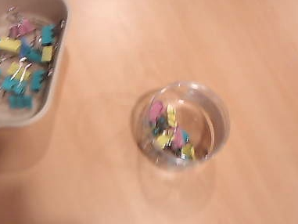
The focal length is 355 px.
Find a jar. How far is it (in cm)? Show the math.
Location: (180, 125)
Edges: (135, 138), (224, 111)
Apparent size = sqrt((224 - 135)**2 + (138 - 111)**2) = 93 px
Physical size ~ 12.2 cm
Depth = focal length * physical size / apparent size = 355 * 12.2 / 93 = 46.6 cm
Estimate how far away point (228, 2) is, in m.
0.55
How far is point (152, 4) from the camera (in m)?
0.52
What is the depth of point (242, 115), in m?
0.49
